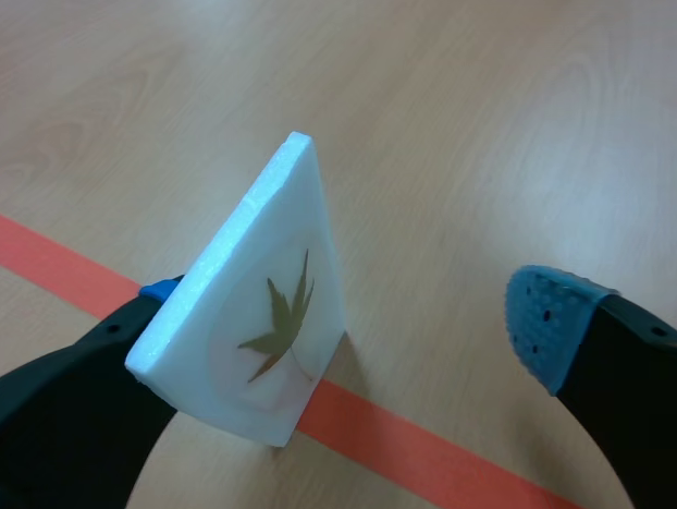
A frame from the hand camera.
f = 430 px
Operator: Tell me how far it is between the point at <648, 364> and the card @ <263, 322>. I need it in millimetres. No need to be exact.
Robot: 75 millimeters.
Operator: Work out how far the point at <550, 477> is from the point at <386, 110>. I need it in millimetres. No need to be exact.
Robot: 174 millimeters.
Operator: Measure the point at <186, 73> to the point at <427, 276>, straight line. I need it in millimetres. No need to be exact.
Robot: 178 millimeters.
